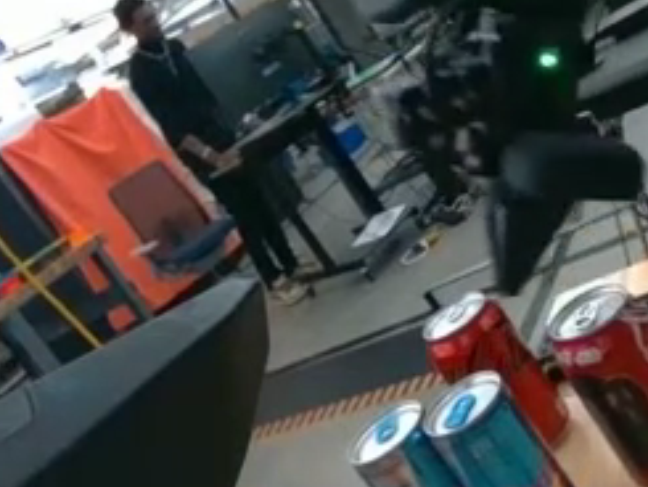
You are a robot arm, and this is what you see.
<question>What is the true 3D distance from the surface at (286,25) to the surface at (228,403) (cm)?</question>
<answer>Between the surface at (286,25) and the surface at (228,403), the distance is 467cm.</answer>
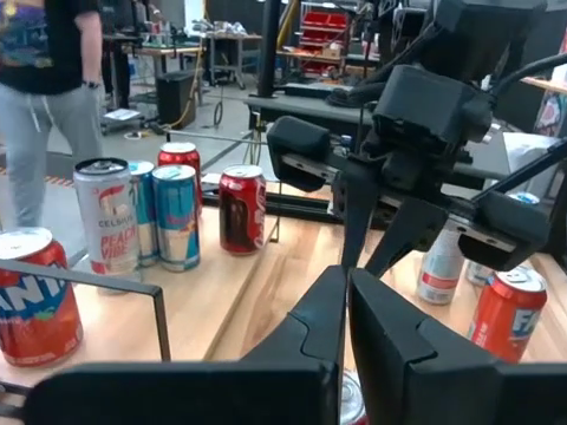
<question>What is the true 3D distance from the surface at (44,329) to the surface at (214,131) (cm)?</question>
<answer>Between the surface at (44,329) and the surface at (214,131), the distance is 413cm.</answer>
